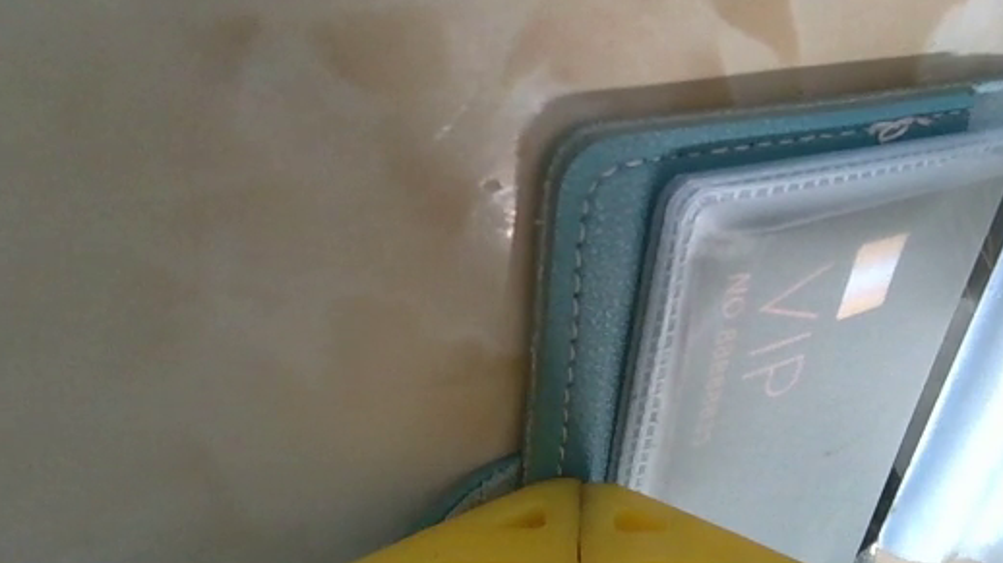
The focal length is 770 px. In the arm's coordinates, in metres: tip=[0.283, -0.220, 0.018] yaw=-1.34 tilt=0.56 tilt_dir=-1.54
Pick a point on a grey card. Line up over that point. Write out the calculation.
Grey card: at (820, 372)
Where the gripper would land: (557, 488)
Offset right in the picture ≈ 0.034 m
Offset up in the picture ≈ 0.013 m
Picture right, in the arm's axes = (cos(yaw), sin(yaw)) = (cos(-1.34), sin(-1.34)) = (0.229, -0.973)
Picture up, in the arm's axes = (-sin(yaw), cos(yaw)) = (0.973, 0.229)
Move = offset right * picture right + offset up * picture up = 0.034 * (0.229, -0.973) + 0.013 * (0.973, 0.229) = (0.020, -0.030) m
New position = tip + move = (0.283, -0.220) + (0.020, -0.030) = (0.303, -0.250) m
Length of the move = sqrt(0.020^2 + (-0.030)^2) = 0.036 m
Lined up before the move (within 0.02 m)? 0.036 >= 0.02, so no
